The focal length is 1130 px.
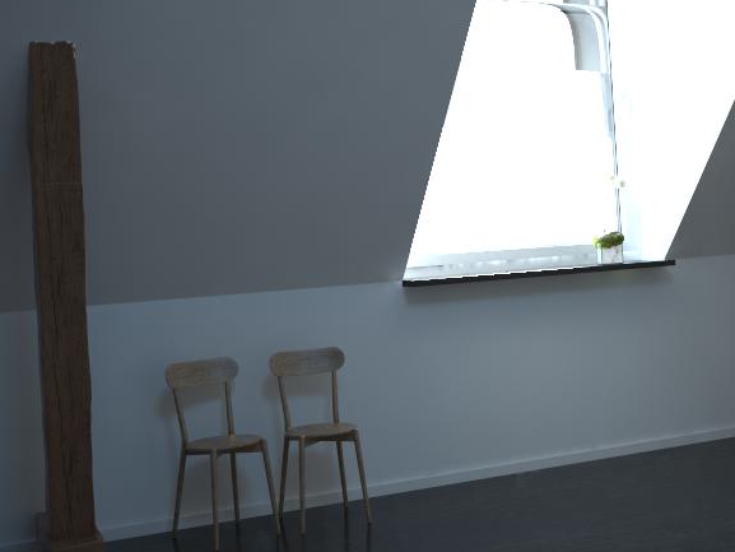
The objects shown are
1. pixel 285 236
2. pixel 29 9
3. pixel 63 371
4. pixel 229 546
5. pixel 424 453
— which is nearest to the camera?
pixel 29 9

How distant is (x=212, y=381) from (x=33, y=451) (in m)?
0.73

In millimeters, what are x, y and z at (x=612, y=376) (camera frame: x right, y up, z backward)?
(1212, -500, -5542)

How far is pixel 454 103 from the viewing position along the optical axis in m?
21.6

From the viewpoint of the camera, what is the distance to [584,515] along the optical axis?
4465 millimetres

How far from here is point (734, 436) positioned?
19.0 feet

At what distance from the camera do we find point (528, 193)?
21750mm

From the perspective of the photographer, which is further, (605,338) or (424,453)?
(605,338)

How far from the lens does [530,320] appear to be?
212 inches

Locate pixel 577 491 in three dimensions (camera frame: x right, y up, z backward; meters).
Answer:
(0.91, -0.93, -4.88)

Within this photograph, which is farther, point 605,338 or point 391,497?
point 605,338

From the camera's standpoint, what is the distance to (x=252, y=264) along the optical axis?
4.80 m

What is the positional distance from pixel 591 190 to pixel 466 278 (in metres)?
17.3

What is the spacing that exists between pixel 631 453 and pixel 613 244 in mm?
1048

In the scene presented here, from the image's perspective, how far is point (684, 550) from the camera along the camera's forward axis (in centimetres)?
389

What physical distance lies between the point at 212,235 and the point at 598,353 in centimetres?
205

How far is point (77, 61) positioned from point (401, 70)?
120 centimetres

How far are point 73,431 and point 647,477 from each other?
2.50m

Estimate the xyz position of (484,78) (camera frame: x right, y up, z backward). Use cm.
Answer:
(227, 383, -2169)

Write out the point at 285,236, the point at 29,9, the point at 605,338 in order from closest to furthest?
the point at 29,9
the point at 285,236
the point at 605,338

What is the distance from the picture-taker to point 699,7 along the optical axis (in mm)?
5213

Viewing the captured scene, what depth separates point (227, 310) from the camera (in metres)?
4.87

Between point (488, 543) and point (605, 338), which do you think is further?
point (605, 338)
